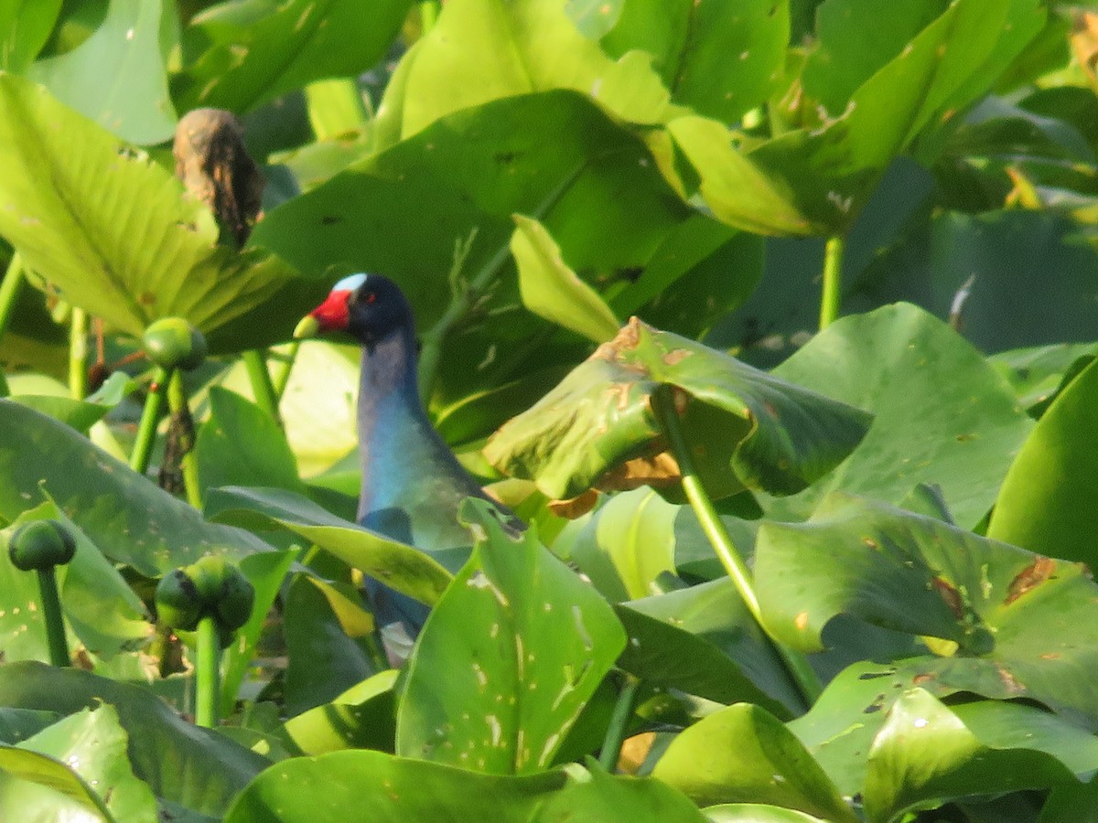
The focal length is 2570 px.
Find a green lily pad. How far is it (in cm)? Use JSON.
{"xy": [712, 400], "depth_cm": 124.9}
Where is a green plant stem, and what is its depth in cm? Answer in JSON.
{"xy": [725, 541], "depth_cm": 127.1}
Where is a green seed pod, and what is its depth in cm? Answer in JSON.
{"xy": [40, 545], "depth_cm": 120.0}
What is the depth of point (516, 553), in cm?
114.9
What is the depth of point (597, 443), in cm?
126.2
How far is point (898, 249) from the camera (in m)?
1.870
